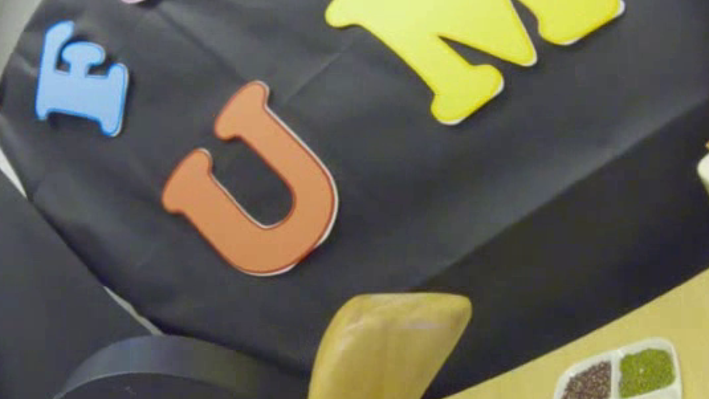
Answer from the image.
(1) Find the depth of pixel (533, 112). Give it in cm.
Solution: 53.8 cm
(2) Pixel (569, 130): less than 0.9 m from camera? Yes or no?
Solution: yes
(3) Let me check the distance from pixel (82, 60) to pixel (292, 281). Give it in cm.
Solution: 70.4 cm
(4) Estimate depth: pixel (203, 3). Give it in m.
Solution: 0.650 m
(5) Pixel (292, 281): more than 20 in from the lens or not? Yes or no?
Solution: yes
